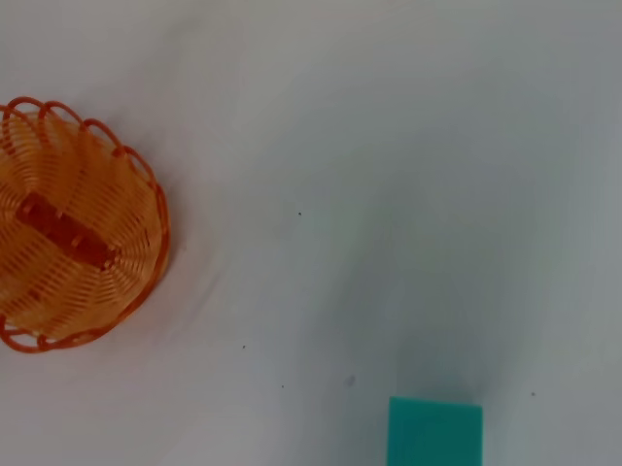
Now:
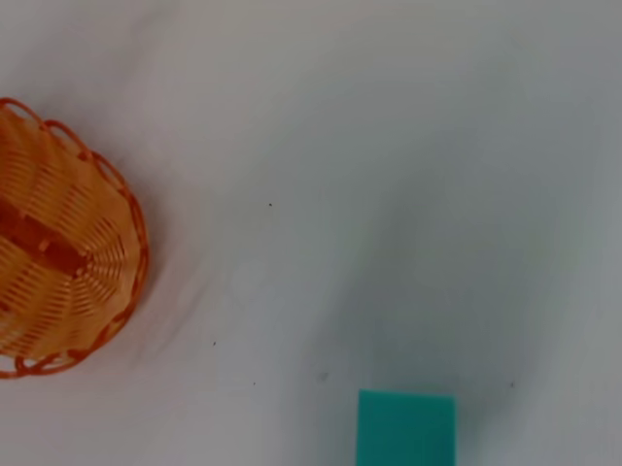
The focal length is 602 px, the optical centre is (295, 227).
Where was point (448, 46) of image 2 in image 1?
[474, 57]
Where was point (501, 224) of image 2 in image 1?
[521, 231]
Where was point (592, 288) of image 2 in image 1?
[606, 295]
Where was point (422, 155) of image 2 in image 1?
[446, 162]
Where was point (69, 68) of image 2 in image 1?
[104, 66]
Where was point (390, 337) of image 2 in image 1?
[411, 336]
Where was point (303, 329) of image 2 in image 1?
[328, 326]
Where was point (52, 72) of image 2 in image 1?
[88, 69]
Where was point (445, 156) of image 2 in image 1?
[469, 164]
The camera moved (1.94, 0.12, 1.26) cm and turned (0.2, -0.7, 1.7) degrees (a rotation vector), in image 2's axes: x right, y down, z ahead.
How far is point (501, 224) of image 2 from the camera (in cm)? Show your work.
In image 1: (521, 231)
Lens distortion: small
Without the rotation = (521, 231) rotated by (-0.2, 0.7, -1.7) degrees = (529, 226)
Shift in x = 529 - 501 = 28 px
Pixels from centre = 529 - 295 = 234 px
Depth = (focal length * move right - pixels from centre * move ahead) / shift = (602 * 1.94 - 234 * 1.26) / 28 = (1167.88 - 294.84) / 28 = 873.04 / 28 = 31.2 cm
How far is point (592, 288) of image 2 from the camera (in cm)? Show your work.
In image 1: (606, 295)
Lens distortion: small
Without the rotation = (606, 295) rotated by (-0.2, 0.7, -1.7) degrees = (617, 288)
Shift in x = 617 - 592 = 25 px
Pixels from centre = 617 - 295 = 322 px
Depth = (focal length * move right - pixels from centre * move ahead) / shift = (602 * 1.94 - 322 * 1.26) / 25 = (1167.88 - 405.72) / 25 = 762.16 / 25 = 30.5 cm
